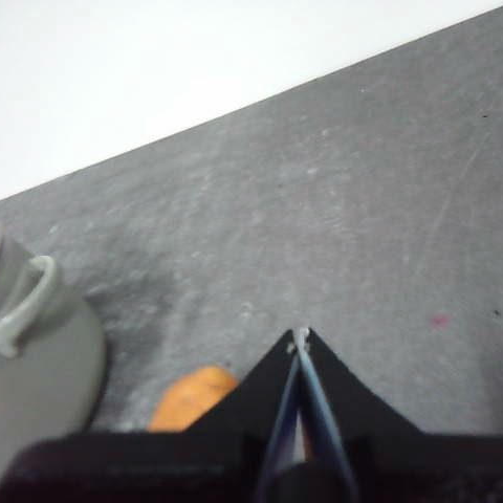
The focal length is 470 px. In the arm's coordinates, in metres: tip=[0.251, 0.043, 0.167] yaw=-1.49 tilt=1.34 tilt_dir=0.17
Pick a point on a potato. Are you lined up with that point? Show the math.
Potato: at (192, 402)
Going straight down, the gripper lands: below the picture
Error right in the picture ≈ -0.100 m
Error up in the picture ≈ 0.075 m
Picture right, in the arm's axes = (cos(yaw), sin(yaw)) = (cos(-1.49), sin(-1.49)) = (0.081, -0.997)
Picture up, in the arm's axes = (-sin(yaw), cos(yaw)) = (0.997, 0.081)
Move = error right × picture right + error up × picture up = -0.100 × (0.081, -0.997) + 0.075 × (0.997, 0.081) = (0.067, 0.106) m
Target = tip + move = (0.251, 0.043) + (0.067, 0.106) = (0.318, 0.149) m
Length of the move = √(0.067² + 0.106²) = 0.125 m
Lined up (within 0.02 m)? 0.125 ≥ 0.02, so no
